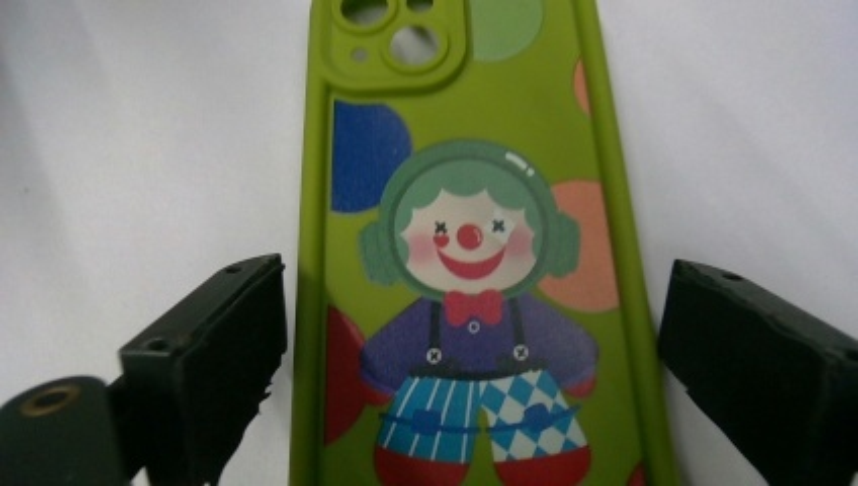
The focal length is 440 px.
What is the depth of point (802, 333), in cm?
5.9
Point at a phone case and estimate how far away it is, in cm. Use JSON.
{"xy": [478, 379], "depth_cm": 9.0}
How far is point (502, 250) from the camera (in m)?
0.096
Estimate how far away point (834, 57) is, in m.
0.117
